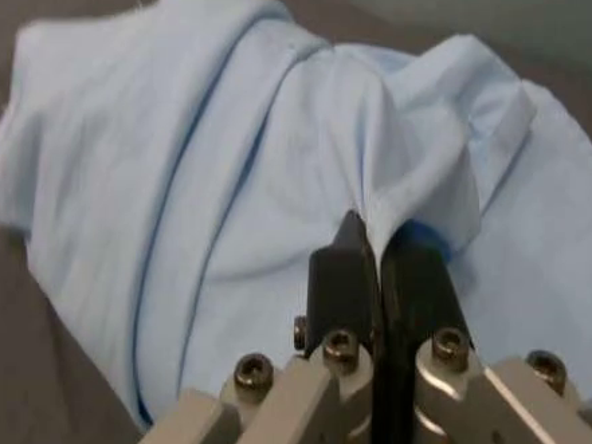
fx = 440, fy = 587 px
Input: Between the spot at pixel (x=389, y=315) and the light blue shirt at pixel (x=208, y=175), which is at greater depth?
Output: the light blue shirt at pixel (x=208, y=175)
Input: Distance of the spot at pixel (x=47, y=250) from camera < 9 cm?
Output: no
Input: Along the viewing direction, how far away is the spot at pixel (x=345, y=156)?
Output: 14.9 cm
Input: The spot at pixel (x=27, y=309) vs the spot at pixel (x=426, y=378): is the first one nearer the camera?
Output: no
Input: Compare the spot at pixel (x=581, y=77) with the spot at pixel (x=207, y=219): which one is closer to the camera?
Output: the spot at pixel (x=207, y=219)
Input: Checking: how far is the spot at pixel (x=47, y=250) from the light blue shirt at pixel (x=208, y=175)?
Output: 8.0 cm
